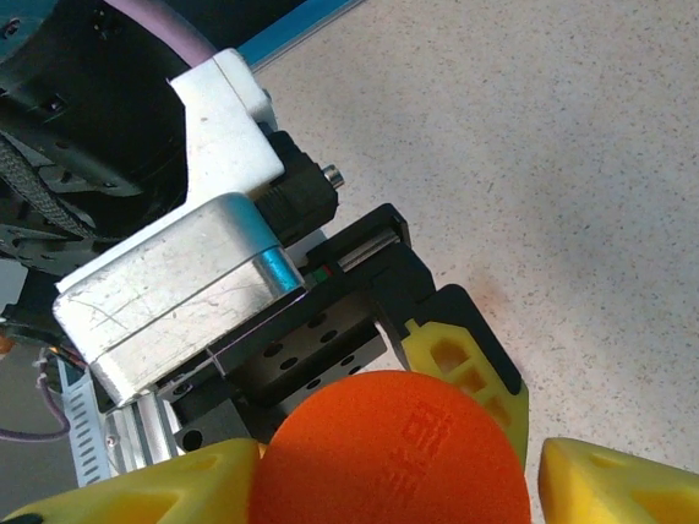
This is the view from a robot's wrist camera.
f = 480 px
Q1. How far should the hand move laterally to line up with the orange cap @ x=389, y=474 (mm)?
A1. 2 millimeters to the left

